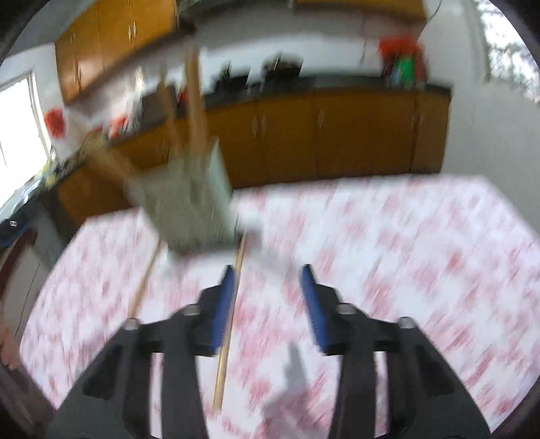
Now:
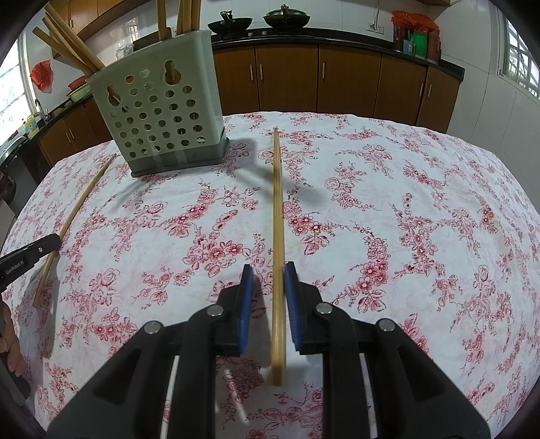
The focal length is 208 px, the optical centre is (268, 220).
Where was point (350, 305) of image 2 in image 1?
hidden
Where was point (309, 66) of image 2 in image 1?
[306, 117]
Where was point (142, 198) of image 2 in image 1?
[180, 274]
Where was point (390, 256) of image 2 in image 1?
hidden
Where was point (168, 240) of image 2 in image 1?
hidden
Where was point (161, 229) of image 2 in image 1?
hidden
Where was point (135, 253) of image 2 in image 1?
hidden
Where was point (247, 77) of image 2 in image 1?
[250, 134]
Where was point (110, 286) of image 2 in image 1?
hidden
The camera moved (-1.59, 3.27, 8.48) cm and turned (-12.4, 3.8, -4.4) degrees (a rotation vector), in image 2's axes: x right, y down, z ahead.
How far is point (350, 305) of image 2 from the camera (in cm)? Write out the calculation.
Same point in image 1: hidden, so can't triangulate
Depth by eye ≈ 11.4 cm
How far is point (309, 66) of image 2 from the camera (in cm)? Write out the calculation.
Same point in image 1: (306, 117)
Lens distortion: too large to triangulate
Depth by eye ≈ 99.2 cm
